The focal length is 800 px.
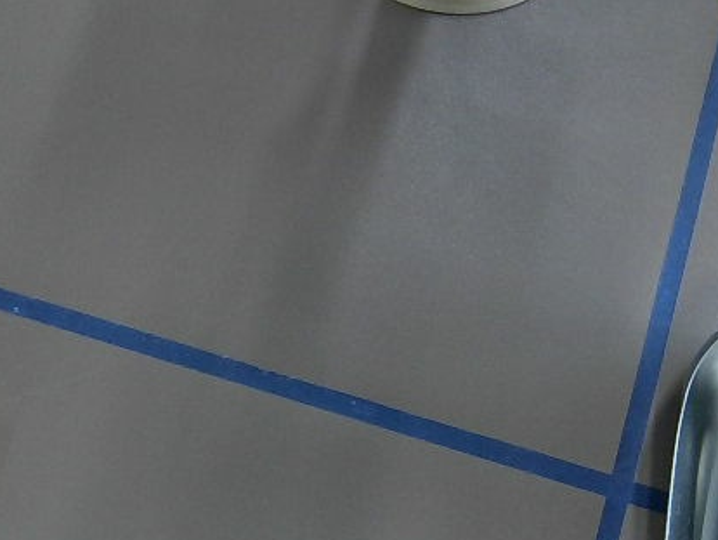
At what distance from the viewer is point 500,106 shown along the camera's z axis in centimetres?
39.3

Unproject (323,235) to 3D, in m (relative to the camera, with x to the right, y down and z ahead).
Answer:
(-0.017, -0.016, 0.378)

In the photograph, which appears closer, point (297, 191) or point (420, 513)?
point (420, 513)

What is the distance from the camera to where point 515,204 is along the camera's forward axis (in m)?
0.38

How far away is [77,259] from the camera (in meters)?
0.38

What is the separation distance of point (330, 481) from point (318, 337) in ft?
0.21

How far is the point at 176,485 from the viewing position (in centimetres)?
35.3

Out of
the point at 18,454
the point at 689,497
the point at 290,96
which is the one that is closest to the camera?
the point at 689,497

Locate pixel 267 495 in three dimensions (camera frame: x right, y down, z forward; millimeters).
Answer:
(-40, 100, 352)

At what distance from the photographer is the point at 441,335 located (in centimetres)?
36.8

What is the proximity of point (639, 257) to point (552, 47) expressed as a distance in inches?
4.43

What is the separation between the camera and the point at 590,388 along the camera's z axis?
0.36 meters

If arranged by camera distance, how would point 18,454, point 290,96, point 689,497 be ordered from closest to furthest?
point 689,497, point 18,454, point 290,96

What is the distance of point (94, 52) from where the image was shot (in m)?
0.40

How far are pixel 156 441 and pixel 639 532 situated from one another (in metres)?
0.22

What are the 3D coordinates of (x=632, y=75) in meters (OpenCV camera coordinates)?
(0.134, -0.096, 0.396)

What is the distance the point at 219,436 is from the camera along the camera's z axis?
14.09 inches

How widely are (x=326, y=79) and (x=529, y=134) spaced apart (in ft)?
0.34

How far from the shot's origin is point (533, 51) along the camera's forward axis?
1.309ft

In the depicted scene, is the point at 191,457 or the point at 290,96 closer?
the point at 191,457

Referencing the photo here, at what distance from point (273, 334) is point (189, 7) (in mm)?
169

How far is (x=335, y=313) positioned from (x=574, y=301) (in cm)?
11.2

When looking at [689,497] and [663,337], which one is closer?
[689,497]
